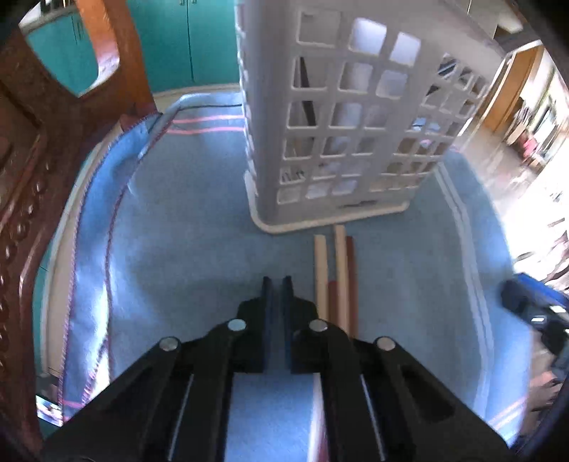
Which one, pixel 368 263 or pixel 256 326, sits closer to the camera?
pixel 256 326

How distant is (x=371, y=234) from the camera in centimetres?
14.3

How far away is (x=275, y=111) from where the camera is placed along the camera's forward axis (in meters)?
0.062

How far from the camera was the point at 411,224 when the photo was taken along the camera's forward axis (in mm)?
149

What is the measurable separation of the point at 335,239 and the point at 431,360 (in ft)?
0.366

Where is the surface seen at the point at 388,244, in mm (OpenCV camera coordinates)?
(81, 10, 140)

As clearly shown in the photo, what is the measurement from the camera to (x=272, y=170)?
9.3 cm

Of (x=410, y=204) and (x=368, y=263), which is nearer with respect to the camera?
(x=368, y=263)

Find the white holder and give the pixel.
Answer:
(341,142)

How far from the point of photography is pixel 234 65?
94.7 cm

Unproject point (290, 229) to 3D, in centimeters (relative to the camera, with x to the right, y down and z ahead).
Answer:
(1.0, -0.1, 13.8)

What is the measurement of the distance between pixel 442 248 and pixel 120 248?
23.2 cm

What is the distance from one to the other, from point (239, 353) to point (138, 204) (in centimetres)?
11.1

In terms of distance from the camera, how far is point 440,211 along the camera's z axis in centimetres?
15.6

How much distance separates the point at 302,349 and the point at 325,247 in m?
0.075

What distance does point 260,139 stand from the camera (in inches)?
2.99

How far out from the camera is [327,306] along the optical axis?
4.59 inches
